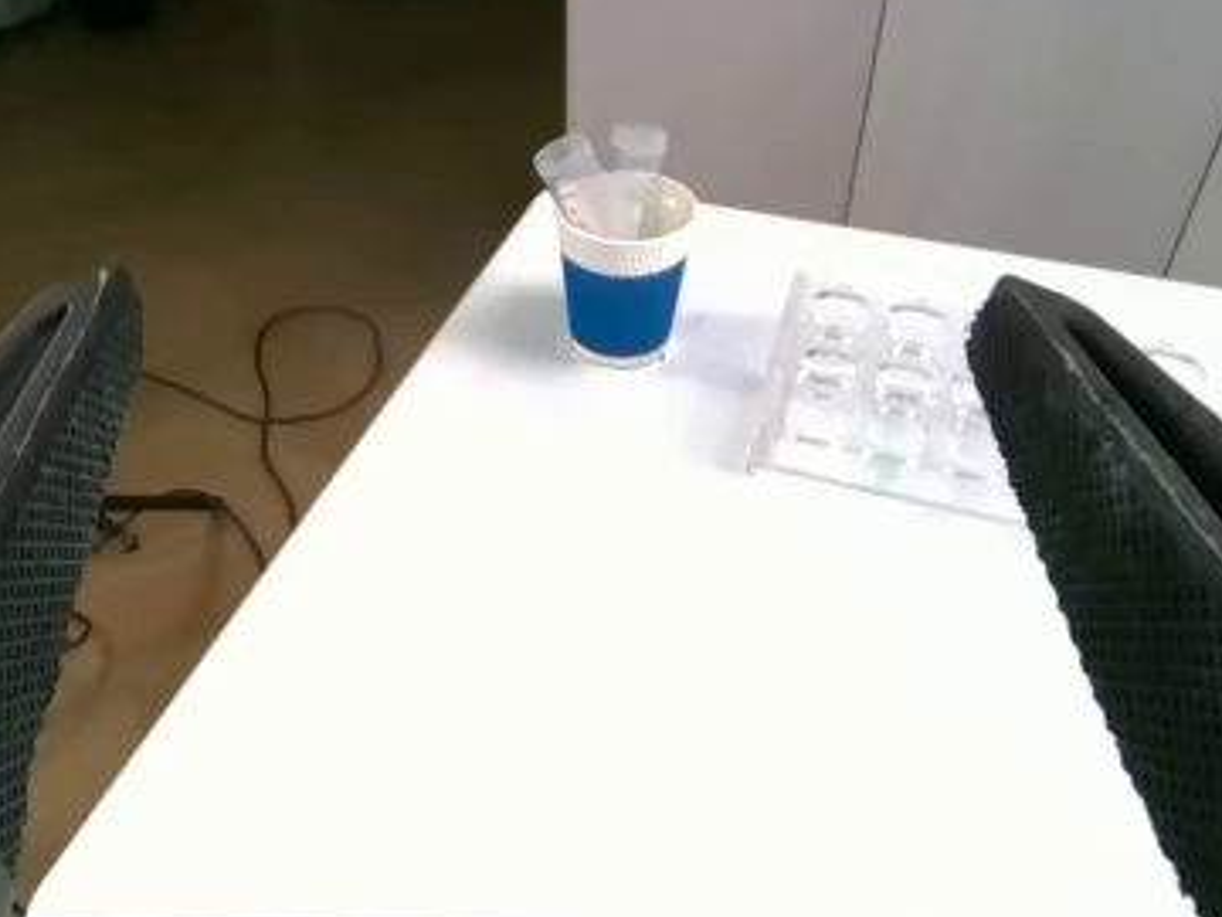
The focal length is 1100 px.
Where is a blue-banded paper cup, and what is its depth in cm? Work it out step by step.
Location: (626, 253)
Endpoints: (626, 174), (626, 365)
Apparent size = 365 - 174 = 191 px
Actual size ≈ 10.6 cm
Depth = focal length · actual size / apparent size = 1100 · 10.6 / 191 = 61.0 cm
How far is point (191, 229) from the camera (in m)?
2.269
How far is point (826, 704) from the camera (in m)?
0.450
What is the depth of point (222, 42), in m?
3.025
